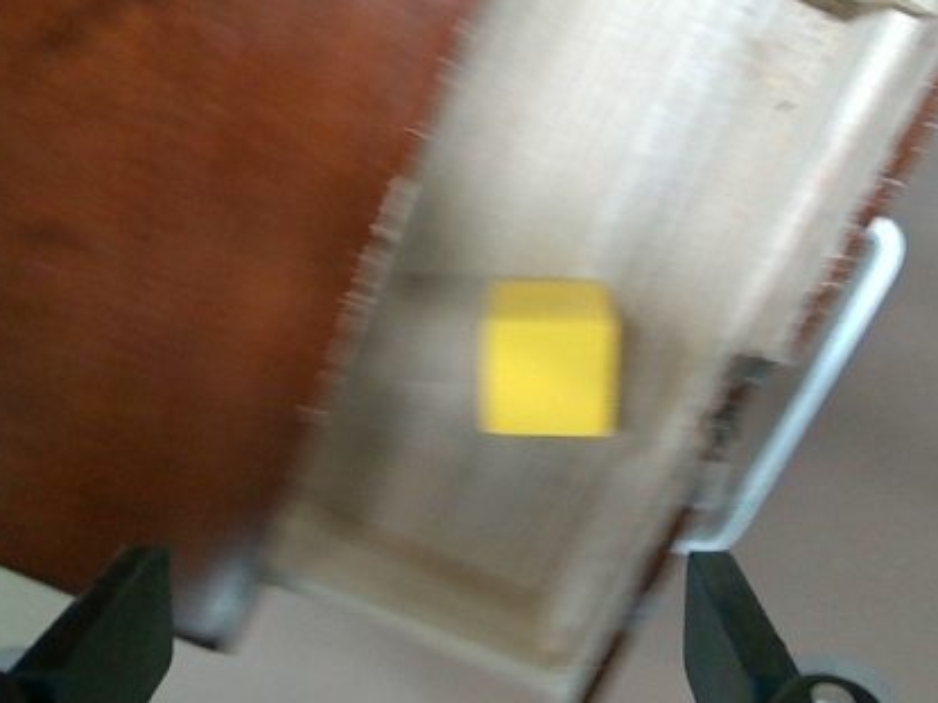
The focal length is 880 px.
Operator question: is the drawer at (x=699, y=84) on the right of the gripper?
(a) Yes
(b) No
(a)
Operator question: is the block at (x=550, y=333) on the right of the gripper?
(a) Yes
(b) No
(a)
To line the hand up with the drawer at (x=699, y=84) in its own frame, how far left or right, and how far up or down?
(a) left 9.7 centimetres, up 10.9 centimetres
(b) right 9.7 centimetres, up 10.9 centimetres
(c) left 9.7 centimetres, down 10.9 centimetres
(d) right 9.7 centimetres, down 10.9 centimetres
(b)
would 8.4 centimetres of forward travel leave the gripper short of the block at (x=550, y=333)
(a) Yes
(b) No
(a)
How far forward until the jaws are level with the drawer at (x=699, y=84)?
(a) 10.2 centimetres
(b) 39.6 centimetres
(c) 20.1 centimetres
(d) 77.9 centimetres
(c)
